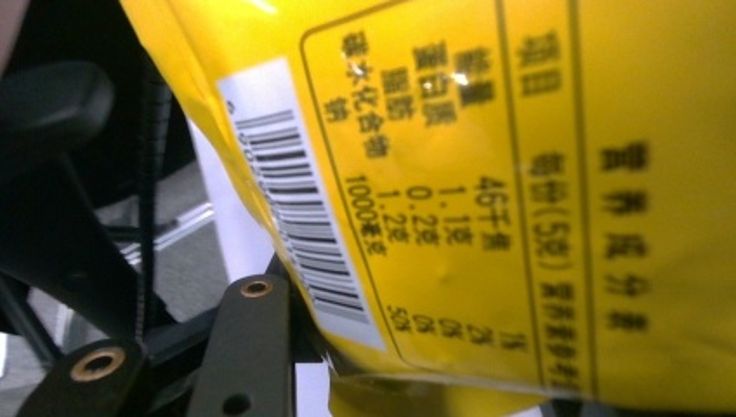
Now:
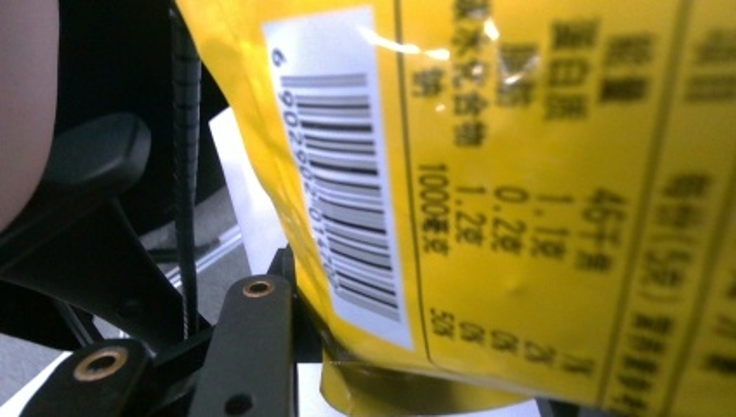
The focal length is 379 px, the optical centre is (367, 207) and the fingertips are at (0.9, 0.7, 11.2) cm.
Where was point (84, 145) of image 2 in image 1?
[36, 89]
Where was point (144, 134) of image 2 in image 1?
[105, 87]
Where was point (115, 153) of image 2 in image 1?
[70, 102]
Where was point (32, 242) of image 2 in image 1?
out of view
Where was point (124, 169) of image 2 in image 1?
[79, 120]
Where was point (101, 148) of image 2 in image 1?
[54, 95]
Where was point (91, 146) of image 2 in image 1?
[43, 92]
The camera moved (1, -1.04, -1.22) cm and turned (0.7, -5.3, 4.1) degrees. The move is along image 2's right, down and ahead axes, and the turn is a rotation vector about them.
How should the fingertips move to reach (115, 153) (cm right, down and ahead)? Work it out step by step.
Same point in image 1: (70, 102)
Lens distortion: small
Without the rotation = (70, 102) rotated by (-0.7, 5.3, -4.1) degrees = (118, 132)
Disparity in y = 132 − 153 = -21 px
Pixels from centre = 132 − 207 = -75 px
Depth = (focal length × move down − pixels from centre × move ahead) / disparity = (379 × (-1.04) − (-75) × (-1.22)) / (-21) = (-394.16 − 91.5) / (-21) = -485.66 / (-21) = 23.1 cm
Right of the camera = (x − centre x) × depth / focal length = (115 − 367) × 23.1 / 379 = -15.4 cm
Down from the camera = (y − centre y) × depth / focal length = (153 − 207) × 23.1 / 379 = -3.3 cm
Offset = (right, down, depth) − fingertips = (-15.4, -3.3, 23.1) − (0.9, 0.7, 11.2) = (-16.3, -4.0, 11.9) cm
If I closed now, would that point be between the fingertips? no
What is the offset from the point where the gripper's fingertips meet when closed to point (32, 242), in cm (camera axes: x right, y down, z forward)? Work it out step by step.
Same point in image 1: out of view, so can't triangulate
Estimated depth ≈ 21.8 cm
Right of the camera ≈ -19.5 cm
Down from the camera ≈ 2.0 cm
Offset = (right, down, depth) − fingertips = (-19.5, 2.0, 21.8) − (0.9, 0.7, 11.2) = (-20.4, 1.3, 10.6) cm
If I closed now, would that point be between the fingertips? no
